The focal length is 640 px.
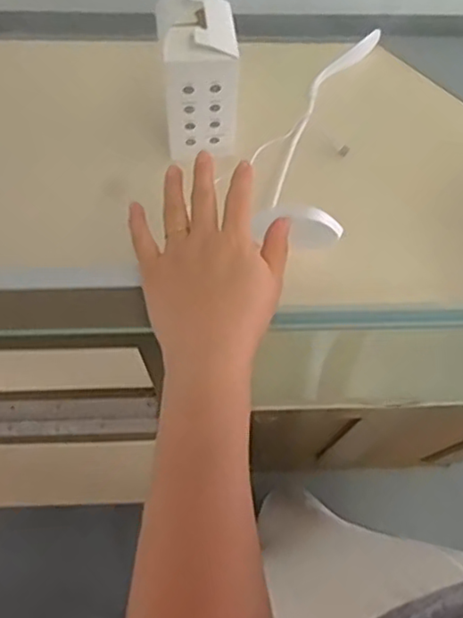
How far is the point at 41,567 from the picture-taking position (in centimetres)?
153.5

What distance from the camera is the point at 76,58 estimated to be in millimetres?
1013

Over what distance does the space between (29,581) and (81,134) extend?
101.1 centimetres

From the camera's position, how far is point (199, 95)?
2.338 feet

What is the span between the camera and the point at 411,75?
0.892m

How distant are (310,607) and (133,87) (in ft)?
2.703

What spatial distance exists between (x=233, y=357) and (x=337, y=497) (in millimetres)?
943

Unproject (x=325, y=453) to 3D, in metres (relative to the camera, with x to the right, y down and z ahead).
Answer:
(0.173, 0.260, 1.209)

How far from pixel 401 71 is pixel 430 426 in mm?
553

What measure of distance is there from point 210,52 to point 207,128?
0.451 feet

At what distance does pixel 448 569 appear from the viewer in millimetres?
466

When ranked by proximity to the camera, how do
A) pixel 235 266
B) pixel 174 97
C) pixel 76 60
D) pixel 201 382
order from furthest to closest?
pixel 76 60, pixel 174 97, pixel 235 266, pixel 201 382

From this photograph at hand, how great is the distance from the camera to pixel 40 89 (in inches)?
40.33

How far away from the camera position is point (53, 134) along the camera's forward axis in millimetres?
1063

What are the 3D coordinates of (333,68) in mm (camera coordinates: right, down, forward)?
(144, -341, 864)

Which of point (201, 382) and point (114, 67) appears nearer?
point (201, 382)

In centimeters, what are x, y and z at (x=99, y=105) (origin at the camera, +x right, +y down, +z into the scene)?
(-22.4, -34.5, 105.5)

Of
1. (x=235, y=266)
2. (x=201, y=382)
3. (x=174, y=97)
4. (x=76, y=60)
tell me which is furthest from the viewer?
(x=76, y=60)

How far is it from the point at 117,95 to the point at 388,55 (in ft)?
1.482

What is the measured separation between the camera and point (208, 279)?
42.7 centimetres

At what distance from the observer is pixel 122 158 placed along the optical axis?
109.4cm

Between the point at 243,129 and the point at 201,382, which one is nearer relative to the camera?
the point at 201,382

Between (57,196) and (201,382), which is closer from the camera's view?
(201,382)
